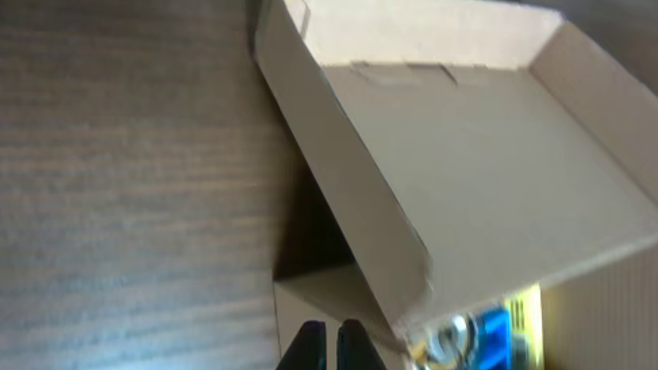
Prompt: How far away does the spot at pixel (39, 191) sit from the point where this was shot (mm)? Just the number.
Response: 165

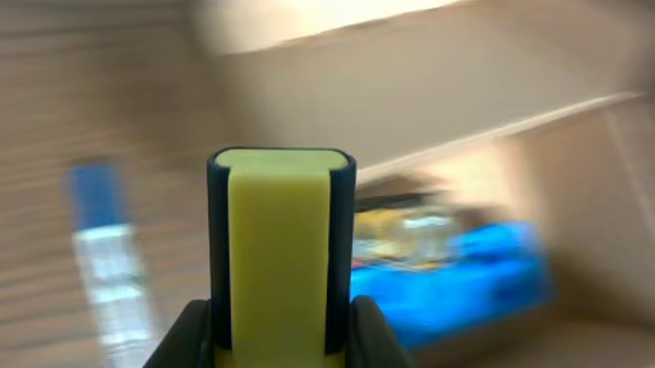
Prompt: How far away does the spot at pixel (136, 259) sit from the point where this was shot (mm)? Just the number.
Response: 293

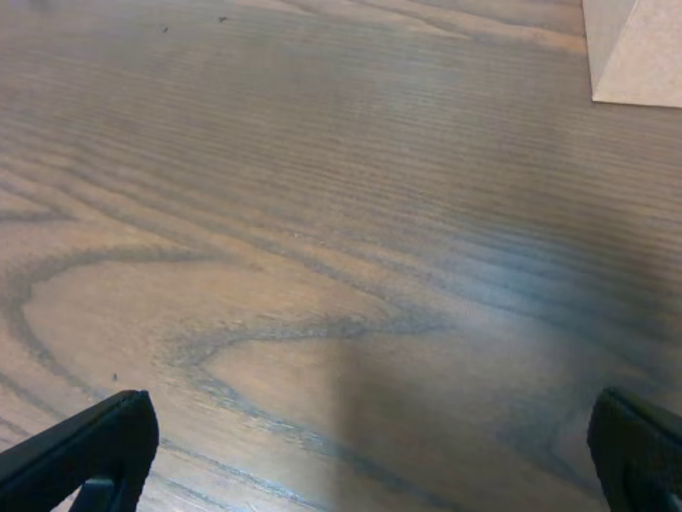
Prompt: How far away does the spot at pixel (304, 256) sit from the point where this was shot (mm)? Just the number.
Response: 214

